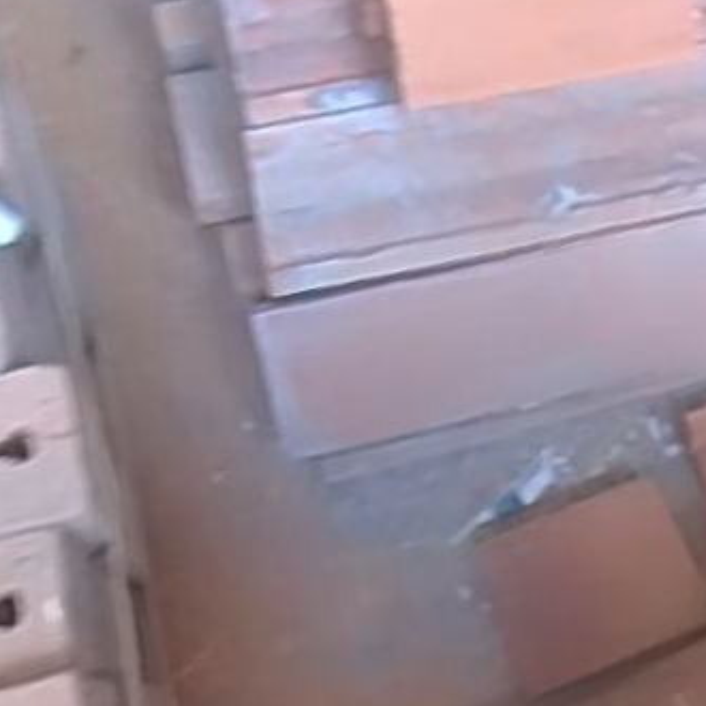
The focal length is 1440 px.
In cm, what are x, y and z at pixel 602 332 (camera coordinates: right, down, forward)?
(10.1, -0.8, 58.0)

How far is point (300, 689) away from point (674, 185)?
239 millimetres

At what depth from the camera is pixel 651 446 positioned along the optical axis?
1.926 feet

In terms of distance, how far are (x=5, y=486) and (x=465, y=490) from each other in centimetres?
25.8

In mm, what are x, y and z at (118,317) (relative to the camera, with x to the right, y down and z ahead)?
(-97, -15, 603)

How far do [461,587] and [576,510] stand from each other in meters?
0.054

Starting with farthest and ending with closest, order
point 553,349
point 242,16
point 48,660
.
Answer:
1. point 553,349
2. point 242,16
3. point 48,660

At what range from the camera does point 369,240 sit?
0.538 metres

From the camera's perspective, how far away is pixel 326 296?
0.544 meters

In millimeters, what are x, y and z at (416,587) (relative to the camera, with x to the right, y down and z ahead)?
(25, 90, 568)

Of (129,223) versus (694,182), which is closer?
(694,182)

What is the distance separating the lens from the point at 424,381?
1.870ft

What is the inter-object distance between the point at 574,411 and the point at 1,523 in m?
0.289

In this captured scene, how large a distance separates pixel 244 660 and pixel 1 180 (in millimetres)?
250

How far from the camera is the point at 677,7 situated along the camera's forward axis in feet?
1.621

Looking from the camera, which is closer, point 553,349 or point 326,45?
point 326,45

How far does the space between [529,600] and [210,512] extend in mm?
128

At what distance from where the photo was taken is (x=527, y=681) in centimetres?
56.1

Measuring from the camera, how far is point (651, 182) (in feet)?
1.794

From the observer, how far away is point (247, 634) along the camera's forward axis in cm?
56.4

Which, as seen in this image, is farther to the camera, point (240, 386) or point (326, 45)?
point (240, 386)

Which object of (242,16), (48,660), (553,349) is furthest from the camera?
(553,349)

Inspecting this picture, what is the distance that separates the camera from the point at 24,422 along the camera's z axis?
357mm
